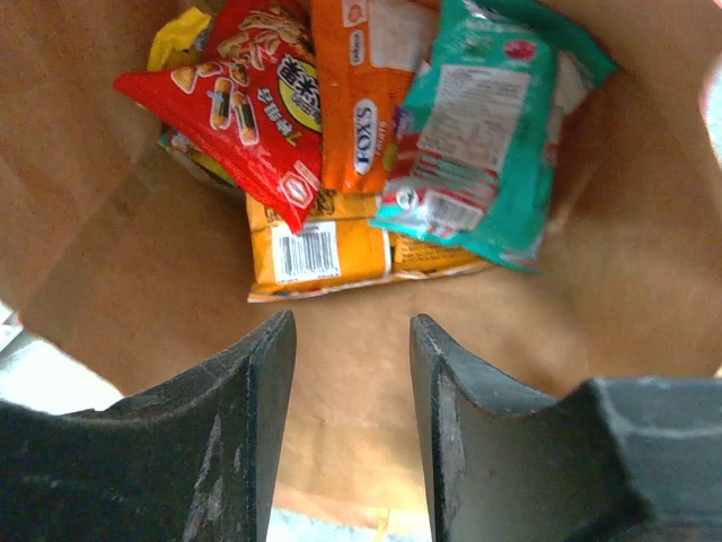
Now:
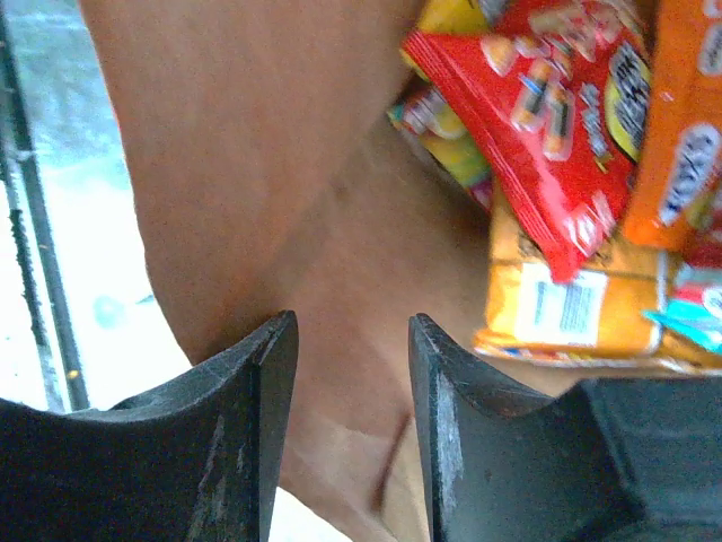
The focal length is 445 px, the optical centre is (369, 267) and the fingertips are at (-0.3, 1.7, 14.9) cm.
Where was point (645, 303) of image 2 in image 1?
[373, 236]
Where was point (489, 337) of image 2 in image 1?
[259, 289]
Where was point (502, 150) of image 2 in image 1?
[215, 148]
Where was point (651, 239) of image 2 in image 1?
[355, 186]
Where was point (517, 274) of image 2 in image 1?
[268, 236]
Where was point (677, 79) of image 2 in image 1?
[337, 71]
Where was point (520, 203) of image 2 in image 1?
[244, 183]
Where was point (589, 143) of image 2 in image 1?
[276, 128]
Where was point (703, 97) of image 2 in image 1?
[358, 81]
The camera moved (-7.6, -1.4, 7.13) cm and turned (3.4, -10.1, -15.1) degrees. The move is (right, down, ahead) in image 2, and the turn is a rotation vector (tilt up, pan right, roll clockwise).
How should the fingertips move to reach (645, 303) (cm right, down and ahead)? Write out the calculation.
In image 1: (373, 236)
Lens distortion: small
Corrected for the turn = (373, 236) rotated by (-3.4, 10.1, 15.1) degrees = (456, 274)
Disparity in x = 456 - 645 = -189 px
Pixels from centre = 456 - 369 = 87 px
Depth = (focal length * move right - pixels from centre * move ahead) / disparity = (445 * (-7.6) - 87 * 7.13) / (-189) = (-3382 - 620.31) / (-189) = -4002.31 / (-189) = 21.2 cm
Right of the camera ≈ 13.3 cm
Down from the camera ≈ 1.7 cm
From the fingertips = (right, down, depth) - fingertips = (13.3, 1.7, 21.2) - (-0.3, 1.7, 14.9) = (13.6, 0.0, 6.3) cm
Would closing now pinch that exact spot? no
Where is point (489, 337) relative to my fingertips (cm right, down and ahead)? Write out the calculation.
In image 1: (259, 289)
Lens distortion: small
Corrected for the turn = (259, 289) rotated by (-3.4, 10.1, 15.1) degrees = (333, 296)
Disparity in x = 333 - 489 = -156 px
Pixels from centre = 333 - 369 = -36 px
Depth = (focal length * move right - pixels from centre * move ahead) / disparity = (445 * (-7.6) - (-36) * 7.13) / (-156) = (-3382 - (-256.68)) / (-156) = -3125.32 / (-156) = 20.0 cm
Right of the camera = (x - centre x) * depth / focal length = (489 - 369) * 20.0 / 445 = 5.4 cm
Down from the camera = (y - centre y) * depth / focal length = (337 - 267) * 20.0 / 445 = 3.1 cm
From the fingertips = (right, down, depth) - fingertips = (5.4, 3.1, 20.0) - (-0.3, 1.7, 14.9) = (5.7, 1.4, 5.1) cm
Would closing now pinch that exact spot? no
